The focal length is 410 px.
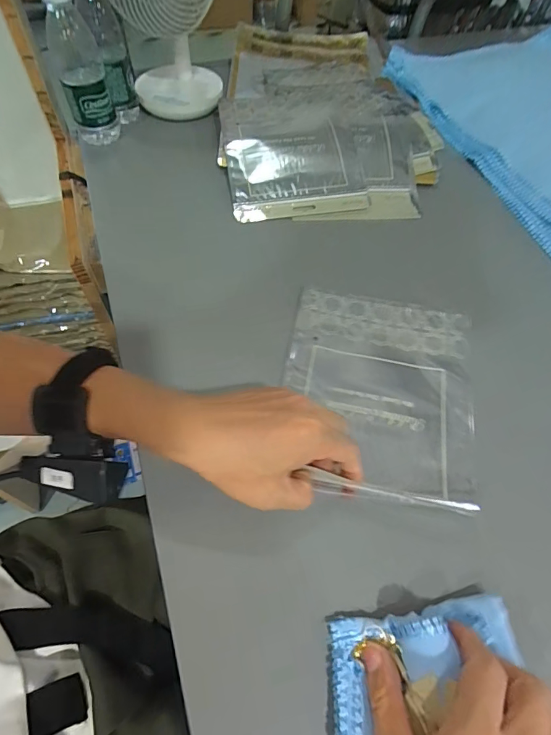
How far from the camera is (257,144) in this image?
55.1 centimetres

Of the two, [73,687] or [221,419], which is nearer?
[221,419]

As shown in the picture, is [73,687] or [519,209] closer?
[73,687]

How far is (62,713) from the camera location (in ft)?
0.964

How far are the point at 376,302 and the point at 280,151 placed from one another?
0.276 metres

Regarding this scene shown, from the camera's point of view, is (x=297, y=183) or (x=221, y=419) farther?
(x=297, y=183)

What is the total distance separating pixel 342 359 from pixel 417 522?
163 mm

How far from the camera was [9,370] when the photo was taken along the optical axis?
0.880 feet

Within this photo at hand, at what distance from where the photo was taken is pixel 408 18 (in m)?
0.846

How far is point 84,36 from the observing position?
1.672ft

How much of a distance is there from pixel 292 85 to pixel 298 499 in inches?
25.71

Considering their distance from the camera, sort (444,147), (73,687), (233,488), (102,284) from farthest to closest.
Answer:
(444,147) > (102,284) > (73,687) > (233,488)

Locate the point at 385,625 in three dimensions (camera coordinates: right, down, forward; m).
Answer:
(0.075, 0.177, 0.279)

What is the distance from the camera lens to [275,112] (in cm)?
61.5

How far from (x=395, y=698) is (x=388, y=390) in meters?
0.233

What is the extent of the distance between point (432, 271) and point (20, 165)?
0.658 meters

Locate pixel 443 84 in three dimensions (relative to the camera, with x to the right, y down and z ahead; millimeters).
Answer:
(285, -481, 691)

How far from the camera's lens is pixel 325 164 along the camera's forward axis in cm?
55.0

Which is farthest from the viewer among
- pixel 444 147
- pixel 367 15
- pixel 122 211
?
pixel 367 15

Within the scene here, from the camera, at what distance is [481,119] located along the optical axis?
63.2cm

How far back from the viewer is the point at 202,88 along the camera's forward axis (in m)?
0.643

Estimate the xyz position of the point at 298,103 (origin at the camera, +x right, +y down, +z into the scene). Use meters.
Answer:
(0.035, -0.402, 0.617)

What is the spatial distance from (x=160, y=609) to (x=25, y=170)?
0.668 m
